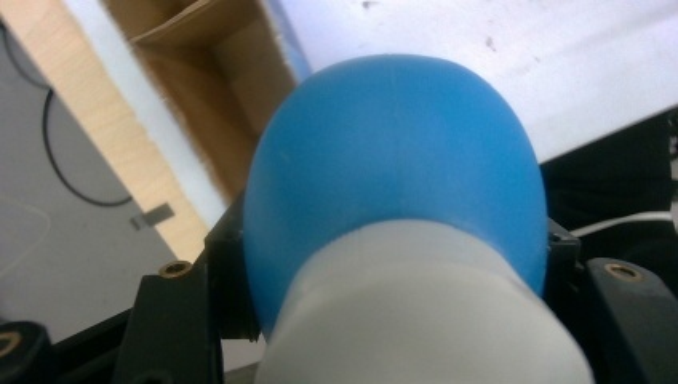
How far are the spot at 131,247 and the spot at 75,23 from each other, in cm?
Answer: 102.1
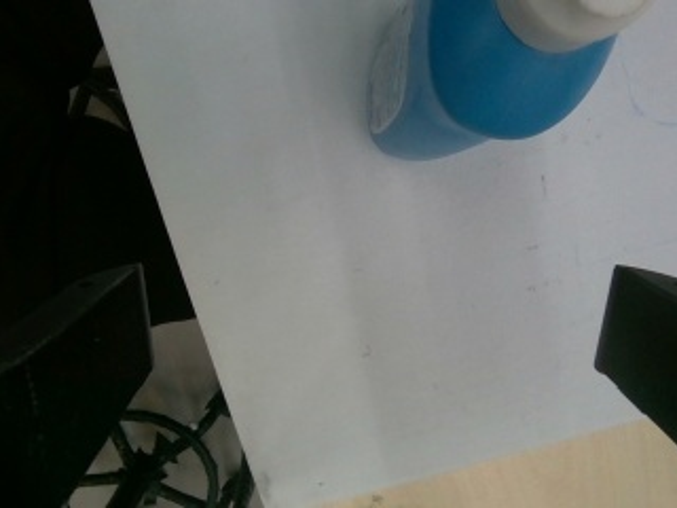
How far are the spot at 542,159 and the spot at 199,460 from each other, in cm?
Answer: 107.7
